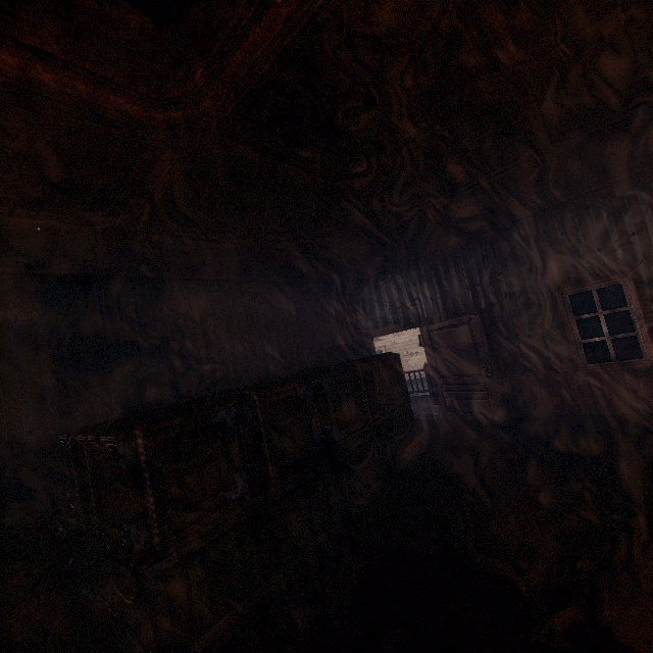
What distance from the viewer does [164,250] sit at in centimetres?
461

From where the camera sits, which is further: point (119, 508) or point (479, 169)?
point (479, 169)

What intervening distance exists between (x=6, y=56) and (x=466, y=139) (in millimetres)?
3694

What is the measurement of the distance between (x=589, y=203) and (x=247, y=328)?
21.0 feet

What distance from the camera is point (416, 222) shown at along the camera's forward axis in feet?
18.9

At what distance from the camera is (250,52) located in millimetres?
2016

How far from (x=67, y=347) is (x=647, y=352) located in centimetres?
850

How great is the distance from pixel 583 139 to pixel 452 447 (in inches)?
189

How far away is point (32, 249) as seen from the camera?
3793mm

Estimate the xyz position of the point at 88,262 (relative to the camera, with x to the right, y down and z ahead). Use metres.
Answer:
(-3.22, -0.86, 4.41)

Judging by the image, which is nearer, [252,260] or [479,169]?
[479,169]

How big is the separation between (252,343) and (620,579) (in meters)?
5.43

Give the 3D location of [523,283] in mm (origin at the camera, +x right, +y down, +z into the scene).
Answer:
(3815, -838, 6309)

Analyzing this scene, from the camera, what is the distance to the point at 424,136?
327 cm

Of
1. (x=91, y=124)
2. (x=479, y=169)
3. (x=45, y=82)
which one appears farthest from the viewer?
(x=479, y=169)

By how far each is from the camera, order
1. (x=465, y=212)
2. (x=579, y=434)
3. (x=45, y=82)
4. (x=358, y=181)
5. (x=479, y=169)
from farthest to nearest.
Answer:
1. (x=465, y=212)
2. (x=579, y=434)
3. (x=479, y=169)
4. (x=358, y=181)
5. (x=45, y=82)

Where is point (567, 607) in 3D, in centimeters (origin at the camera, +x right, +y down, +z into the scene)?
(165, 192, 223)

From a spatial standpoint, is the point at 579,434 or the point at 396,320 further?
the point at 396,320

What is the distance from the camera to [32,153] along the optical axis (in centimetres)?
242

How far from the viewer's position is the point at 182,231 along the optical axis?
163 inches

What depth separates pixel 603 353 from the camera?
656 cm

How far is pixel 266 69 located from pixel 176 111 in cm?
72

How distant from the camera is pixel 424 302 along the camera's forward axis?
25.1ft
